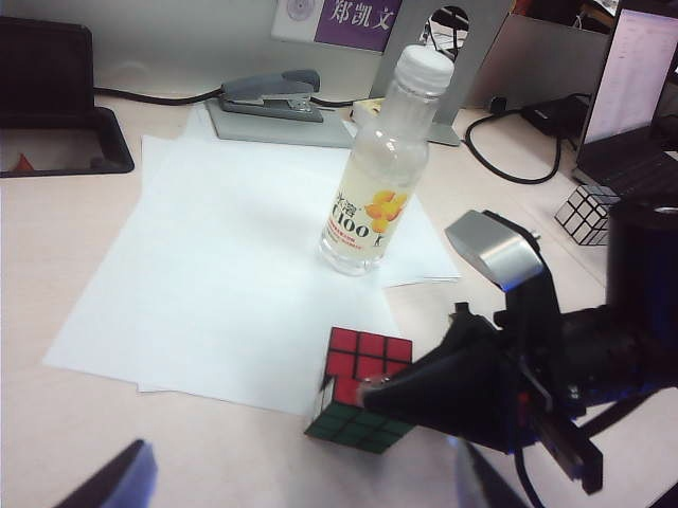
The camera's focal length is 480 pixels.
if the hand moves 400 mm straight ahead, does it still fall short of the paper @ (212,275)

Nope.

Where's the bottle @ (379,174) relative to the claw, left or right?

Right.

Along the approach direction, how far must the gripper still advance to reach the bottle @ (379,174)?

299 mm.

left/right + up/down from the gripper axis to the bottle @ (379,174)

31 mm right, 48 mm down.

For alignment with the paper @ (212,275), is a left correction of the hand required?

Yep.

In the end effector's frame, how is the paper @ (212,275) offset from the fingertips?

107 mm left, 131 mm down, 278 mm forward.

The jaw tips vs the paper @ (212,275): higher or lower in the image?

Lower.

